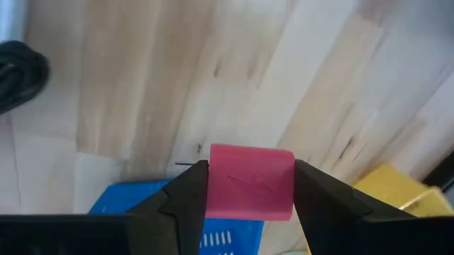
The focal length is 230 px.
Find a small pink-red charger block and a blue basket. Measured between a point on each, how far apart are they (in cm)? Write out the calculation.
Small pink-red charger block: pixel (251, 171), depth ≈ 10.2 cm
Blue basket: pixel (230, 236), depth ≈ 27.3 cm
Offset across the image ≈ 11.0 cm
Depth offset = 27.3 − 10.2 = 17.1 cm
Distance = √(offset across the image² + depth offset²) = √(11.0² + 17.1²) = 20.3 cm
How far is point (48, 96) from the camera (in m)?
0.168
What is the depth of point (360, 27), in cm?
17.8
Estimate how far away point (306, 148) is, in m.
0.236
